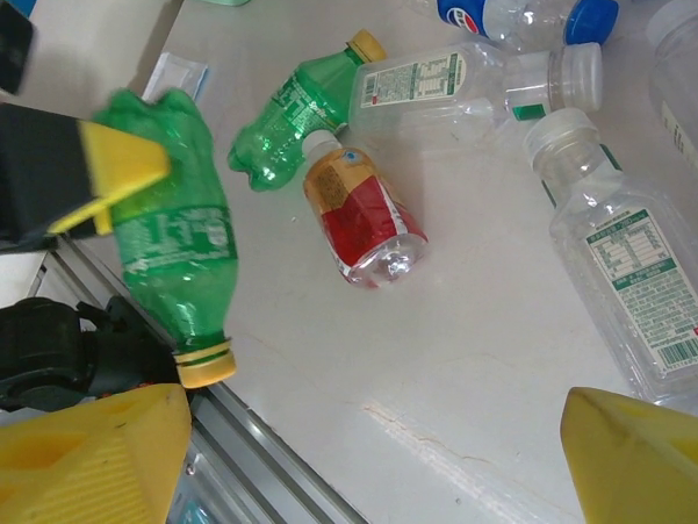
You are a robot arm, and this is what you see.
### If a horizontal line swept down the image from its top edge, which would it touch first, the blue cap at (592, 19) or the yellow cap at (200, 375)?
The blue cap.

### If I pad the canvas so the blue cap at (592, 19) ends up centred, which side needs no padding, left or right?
Left.

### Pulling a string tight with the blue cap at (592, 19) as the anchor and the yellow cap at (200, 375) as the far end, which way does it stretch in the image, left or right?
Left.

